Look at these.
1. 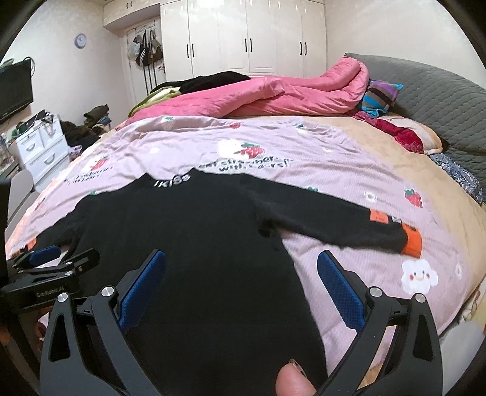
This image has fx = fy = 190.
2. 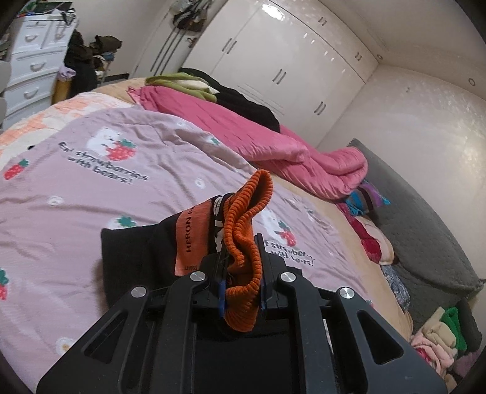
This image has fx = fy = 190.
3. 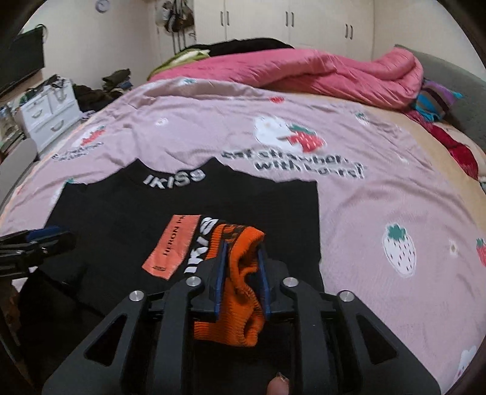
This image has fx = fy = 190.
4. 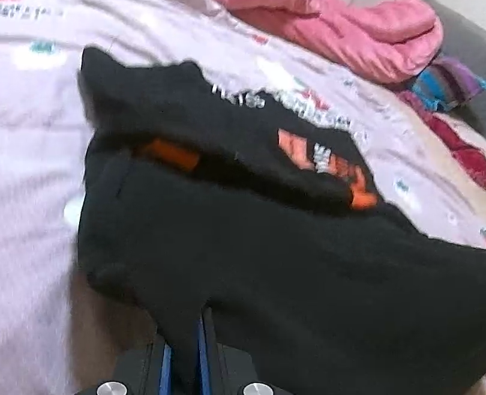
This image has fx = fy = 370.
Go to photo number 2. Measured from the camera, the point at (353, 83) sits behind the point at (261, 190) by 212cm.
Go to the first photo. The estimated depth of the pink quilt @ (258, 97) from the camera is 90cm.
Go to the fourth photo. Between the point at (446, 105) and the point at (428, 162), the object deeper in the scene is the point at (446, 105).
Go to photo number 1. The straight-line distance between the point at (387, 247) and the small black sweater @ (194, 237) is 33cm.
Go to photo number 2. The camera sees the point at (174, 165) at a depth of 52cm.
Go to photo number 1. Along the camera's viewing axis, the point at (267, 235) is 29cm out.
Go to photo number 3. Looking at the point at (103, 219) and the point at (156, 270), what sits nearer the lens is the point at (156, 270).
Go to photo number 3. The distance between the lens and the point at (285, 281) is 7cm.
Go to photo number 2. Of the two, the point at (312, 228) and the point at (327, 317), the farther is the point at (312, 228).
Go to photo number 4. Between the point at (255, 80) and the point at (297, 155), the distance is 23cm.
